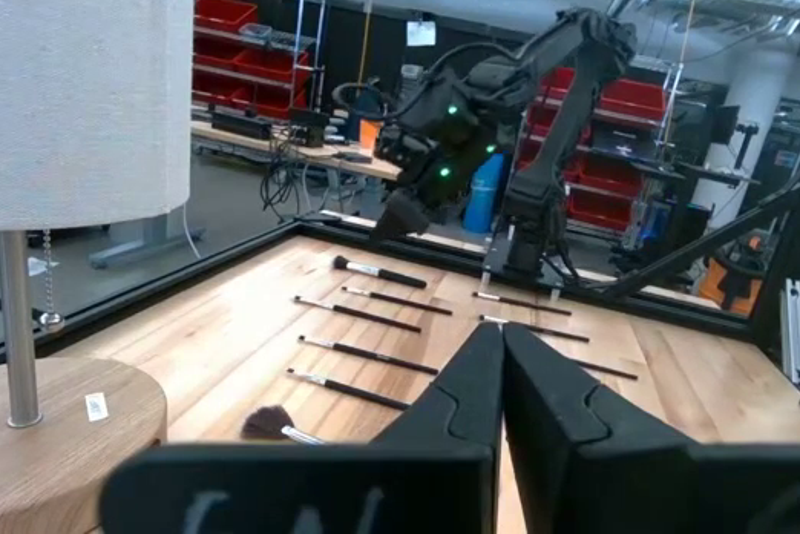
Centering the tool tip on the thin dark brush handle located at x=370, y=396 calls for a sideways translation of 8.4 cm to the left.
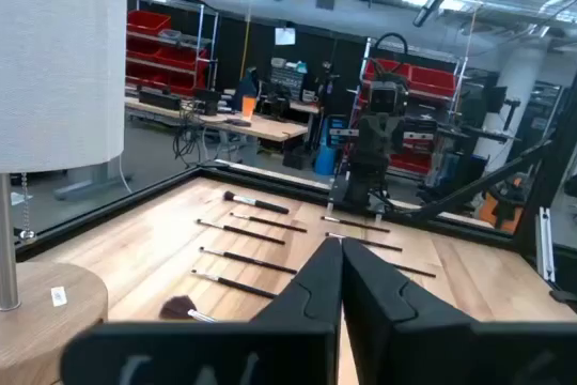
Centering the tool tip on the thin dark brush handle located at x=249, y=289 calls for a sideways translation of 8.4 cm to the left.
